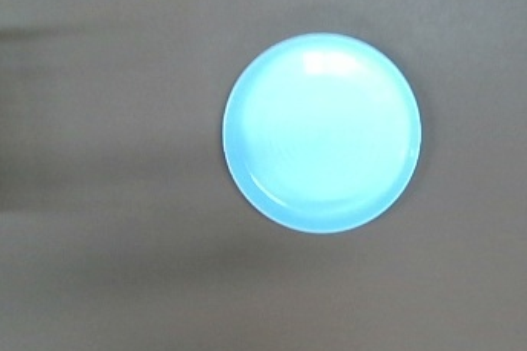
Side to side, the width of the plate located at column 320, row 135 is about 18.8 centimetres.
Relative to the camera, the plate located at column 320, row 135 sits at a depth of 57.0 centimetres.
